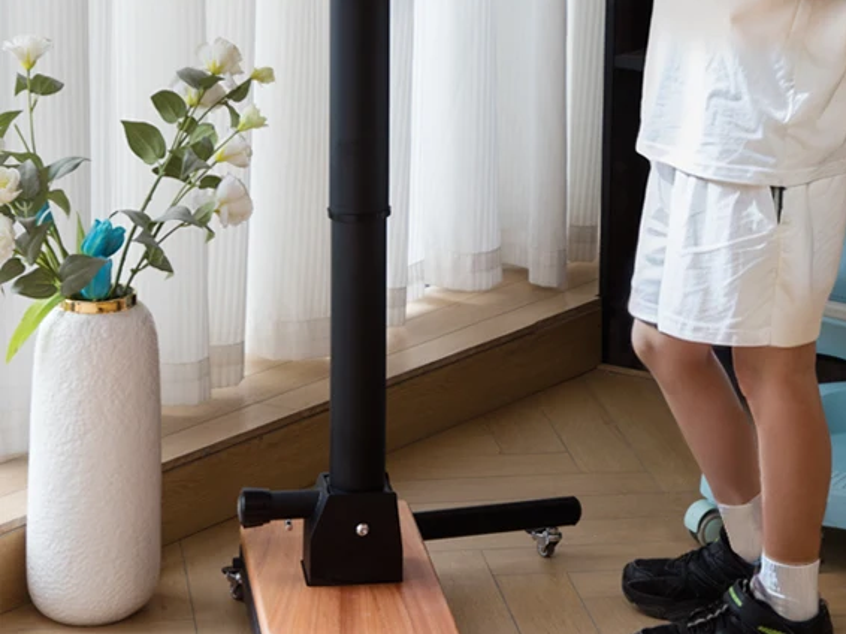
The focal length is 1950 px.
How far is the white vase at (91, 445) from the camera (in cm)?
220.5
